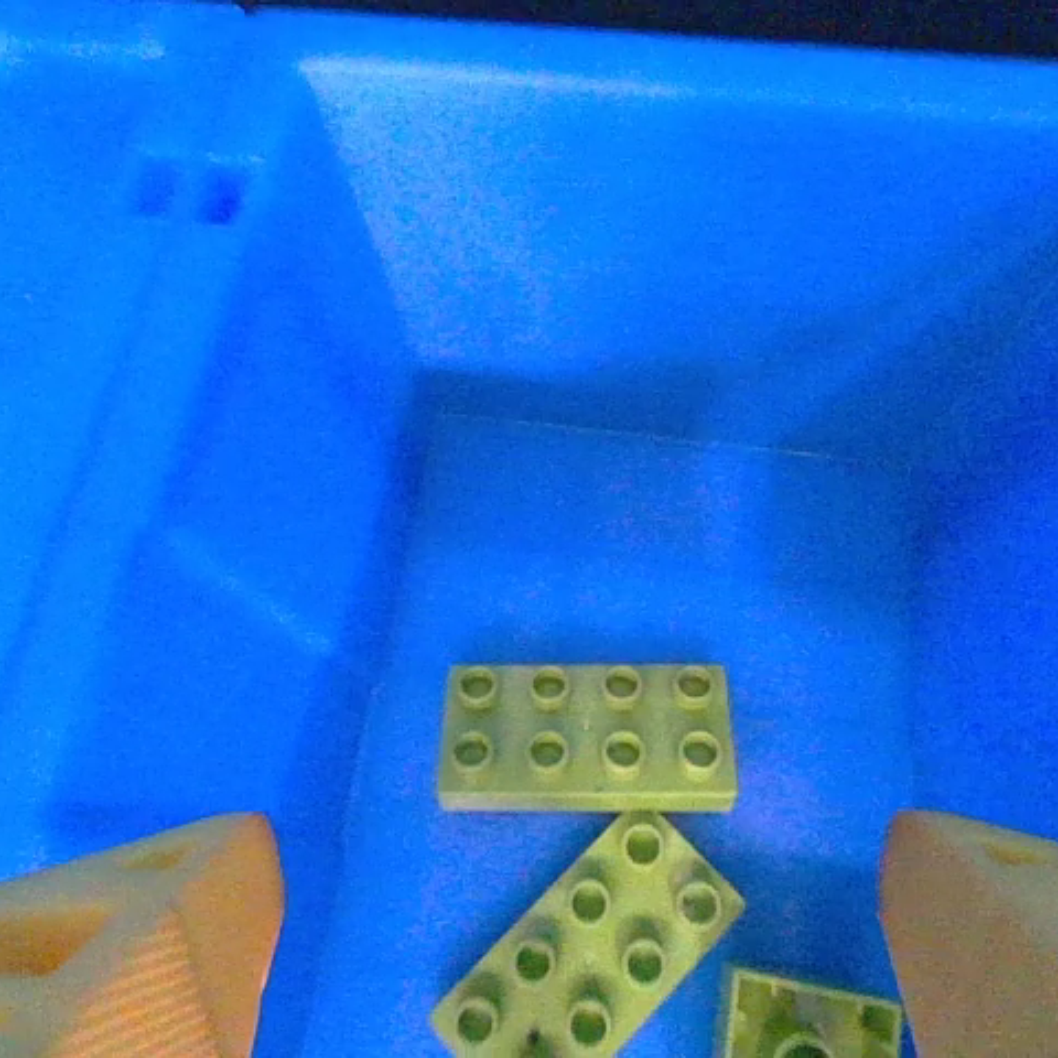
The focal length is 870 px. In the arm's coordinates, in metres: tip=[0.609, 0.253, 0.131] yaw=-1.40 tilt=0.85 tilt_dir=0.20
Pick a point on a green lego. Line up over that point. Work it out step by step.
Green lego: at (585, 968)
Where the gripper would land: (590, 874)
Gap right in the image ≈ -0.001 m
Gap up in the image ≈ -0.018 m
Image right, in the arm's axes = (cos(yaw), sin(yaw)) = (cos(-1.40), sin(-1.40)) = (0.170, -0.985)
Image up, in the arm's axes = (-sin(yaw), cos(yaw)) = (0.985, 0.170)
Move = gap right · image right + gap up · image up = -0.001 · (0.170, -0.985) + (-0.018) · (0.985, 0.170) = (-0.018, -0.002) m
New position = tip + move = (0.609, 0.253) + (-0.018, -0.002) = (0.591, 0.251) m
Length of the move = √((-0.018)² + (-0.002)²) = 0.018 m
Lined up before the move (within 0.02 m)? 0.018 < 0.02, so yes
